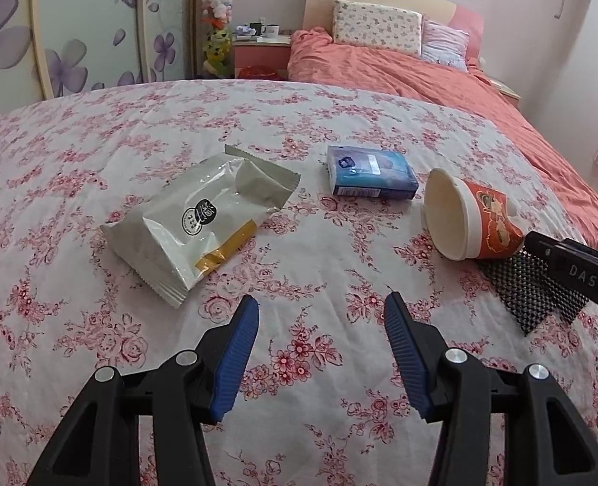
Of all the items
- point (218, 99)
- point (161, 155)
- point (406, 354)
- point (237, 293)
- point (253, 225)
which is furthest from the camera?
point (218, 99)

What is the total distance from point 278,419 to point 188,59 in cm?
249.7

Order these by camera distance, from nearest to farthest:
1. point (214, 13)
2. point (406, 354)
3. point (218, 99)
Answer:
point (406, 354)
point (218, 99)
point (214, 13)

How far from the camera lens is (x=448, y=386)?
6.6 cm

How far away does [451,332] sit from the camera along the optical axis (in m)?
0.164

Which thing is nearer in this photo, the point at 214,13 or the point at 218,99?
the point at 218,99

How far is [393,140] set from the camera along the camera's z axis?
310 millimetres

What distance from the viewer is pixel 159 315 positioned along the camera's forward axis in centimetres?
15.6

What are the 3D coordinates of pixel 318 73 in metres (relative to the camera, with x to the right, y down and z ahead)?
(0.077, -0.780, 1.193)

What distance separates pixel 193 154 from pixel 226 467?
0.829 ft

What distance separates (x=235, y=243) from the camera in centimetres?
18.8

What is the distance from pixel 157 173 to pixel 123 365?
0.555 feet

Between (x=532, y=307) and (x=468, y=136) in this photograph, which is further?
(x=468, y=136)

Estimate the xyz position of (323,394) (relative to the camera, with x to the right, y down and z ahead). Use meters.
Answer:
(0.011, 0.079, 0.138)

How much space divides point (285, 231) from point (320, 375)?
103mm

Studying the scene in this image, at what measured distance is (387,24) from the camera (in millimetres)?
1585

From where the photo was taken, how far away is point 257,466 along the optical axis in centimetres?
11.0

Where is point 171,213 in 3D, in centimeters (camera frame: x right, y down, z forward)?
(-7.7, -1.7, 16.5)

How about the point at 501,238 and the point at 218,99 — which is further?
the point at 218,99

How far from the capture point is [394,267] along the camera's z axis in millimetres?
194

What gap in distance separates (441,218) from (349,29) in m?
2.023

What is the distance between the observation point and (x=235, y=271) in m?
0.182

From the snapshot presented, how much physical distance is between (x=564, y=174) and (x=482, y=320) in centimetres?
134.4
